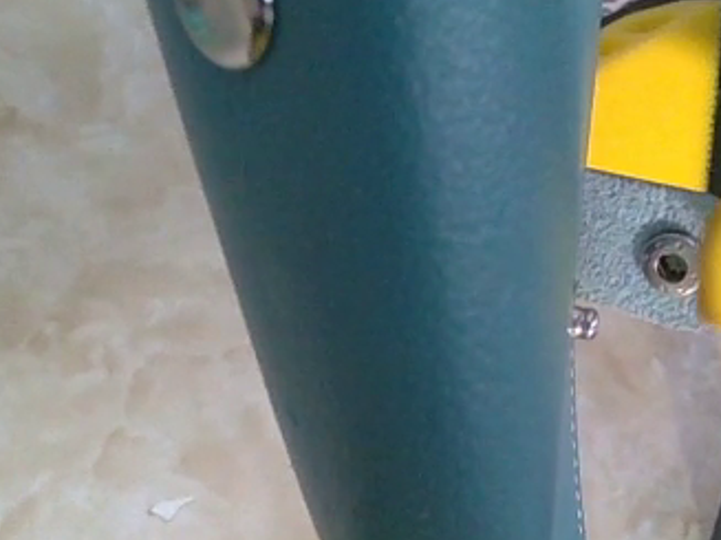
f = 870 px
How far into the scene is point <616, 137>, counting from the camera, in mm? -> It's roughly 161 mm from the lens.
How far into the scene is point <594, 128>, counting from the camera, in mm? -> It's roughly 159 mm from the lens.
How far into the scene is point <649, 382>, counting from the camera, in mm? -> It's roughly 505 mm from the lens.
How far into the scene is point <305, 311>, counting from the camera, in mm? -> It's roughly 49 mm from the lens.
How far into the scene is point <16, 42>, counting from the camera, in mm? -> It's roughly 353 mm from the lens.
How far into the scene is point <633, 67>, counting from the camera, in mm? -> It's roughly 160 mm from the lens.
